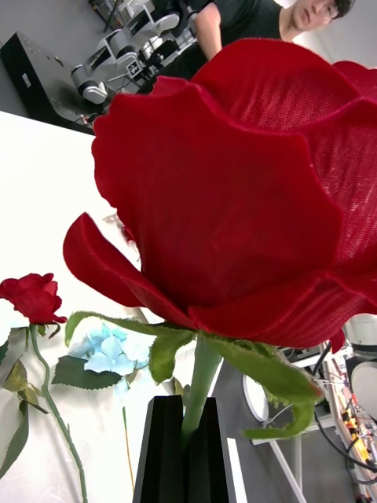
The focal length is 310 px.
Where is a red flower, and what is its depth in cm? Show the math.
Pixel: (35, 297)
Edge pixels: (31, 273), (34, 323)
Size in pixels = √((34 - 31)² + (323 - 273)²) = 50 px
Actual size ≈ 6.0 cm
Depth = focal length · actual size / size in pixels = 310 · 6.0 / 50 = 37.2 cm
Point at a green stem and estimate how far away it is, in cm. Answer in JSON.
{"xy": [31, 332], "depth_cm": 39.3}
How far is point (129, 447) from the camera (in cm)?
46.0
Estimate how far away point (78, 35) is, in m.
3.317
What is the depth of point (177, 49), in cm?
192.4
